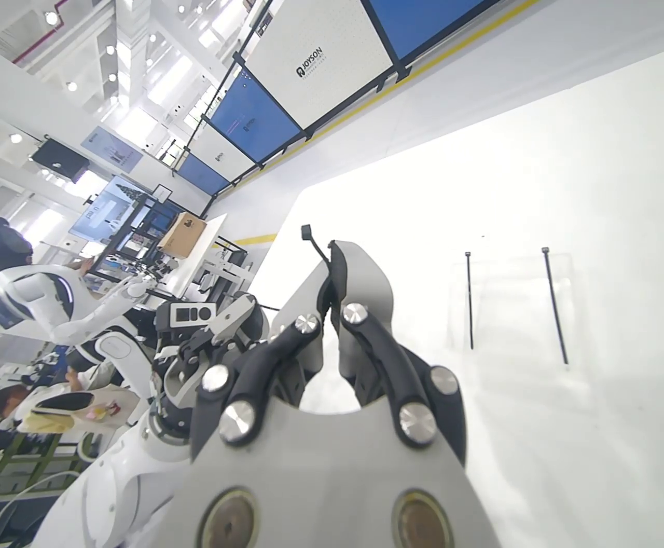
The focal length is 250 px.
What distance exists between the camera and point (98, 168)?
3.865 meters

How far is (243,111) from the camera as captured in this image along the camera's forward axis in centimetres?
284.4

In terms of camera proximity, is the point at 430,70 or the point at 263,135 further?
the point at 263,135

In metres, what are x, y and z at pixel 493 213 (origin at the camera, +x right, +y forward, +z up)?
(0.200, 0.298, 0.064)

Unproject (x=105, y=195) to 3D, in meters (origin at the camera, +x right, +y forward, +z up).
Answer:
(-3.696, 3.663, 1.080)

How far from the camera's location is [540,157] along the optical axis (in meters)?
0.289

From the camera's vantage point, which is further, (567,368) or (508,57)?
(508,57)

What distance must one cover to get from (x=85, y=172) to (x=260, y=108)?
3568 millimetres

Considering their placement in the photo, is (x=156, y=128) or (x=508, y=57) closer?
(x=508, y=57)

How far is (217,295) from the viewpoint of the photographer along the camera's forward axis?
1969mm

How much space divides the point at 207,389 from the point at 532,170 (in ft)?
1.271

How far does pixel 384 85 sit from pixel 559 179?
241.3 cm

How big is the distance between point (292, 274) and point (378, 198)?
0.251 metres

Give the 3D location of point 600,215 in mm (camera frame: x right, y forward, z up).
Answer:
(256, 226, 46)

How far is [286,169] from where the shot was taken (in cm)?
274.5

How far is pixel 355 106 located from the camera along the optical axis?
7.660ft

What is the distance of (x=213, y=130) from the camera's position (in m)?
3.181

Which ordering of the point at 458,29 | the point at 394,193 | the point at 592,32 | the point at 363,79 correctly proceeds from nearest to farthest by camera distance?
the point at 394,193, the point at 592,32, the point at 458,29, the point at 363,79

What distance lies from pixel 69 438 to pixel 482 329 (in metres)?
4.021

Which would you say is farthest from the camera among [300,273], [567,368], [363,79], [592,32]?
[363,79]

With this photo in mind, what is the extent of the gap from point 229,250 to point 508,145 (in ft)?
7.474

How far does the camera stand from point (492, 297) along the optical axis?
25.4cm

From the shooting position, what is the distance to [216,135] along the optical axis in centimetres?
324.9
